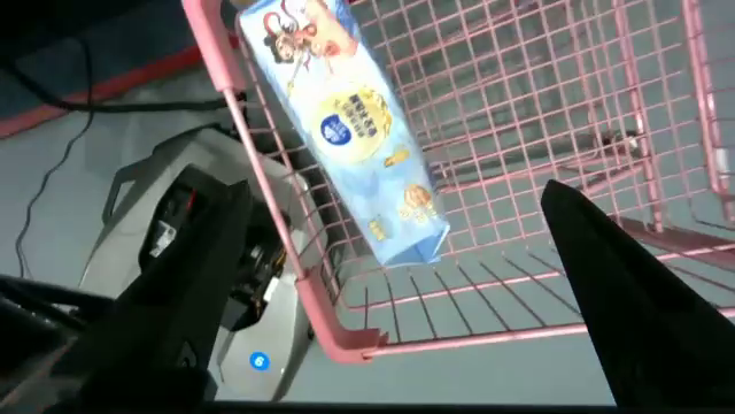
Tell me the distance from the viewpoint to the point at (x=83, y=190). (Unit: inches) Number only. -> 45.6
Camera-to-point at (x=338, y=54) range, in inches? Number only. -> 11.1
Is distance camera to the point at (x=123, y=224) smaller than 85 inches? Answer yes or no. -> Yes
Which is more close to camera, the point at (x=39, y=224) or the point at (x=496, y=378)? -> point at (x=496, y=378)
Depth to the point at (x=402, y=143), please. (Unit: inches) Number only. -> 11.3
